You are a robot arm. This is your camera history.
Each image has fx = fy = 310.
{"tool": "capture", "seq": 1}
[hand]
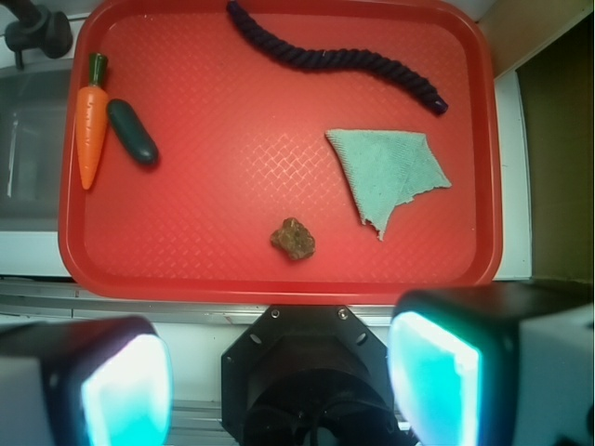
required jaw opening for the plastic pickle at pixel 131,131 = 2.4 centimetres
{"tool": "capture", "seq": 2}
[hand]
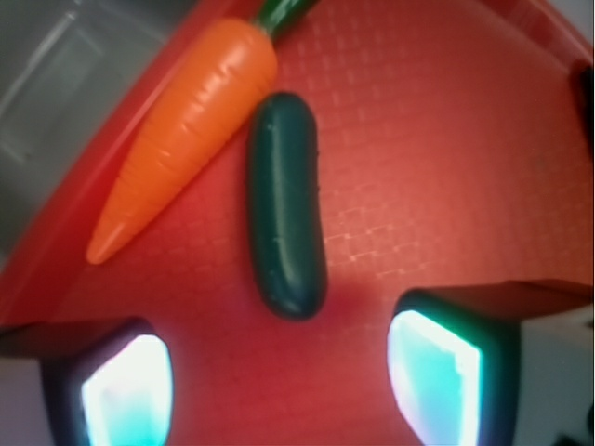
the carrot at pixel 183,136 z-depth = 9.6 centimetres
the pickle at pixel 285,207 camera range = 9.2 centimetres
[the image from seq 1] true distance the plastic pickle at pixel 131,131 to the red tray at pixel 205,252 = 12.5 centimetres
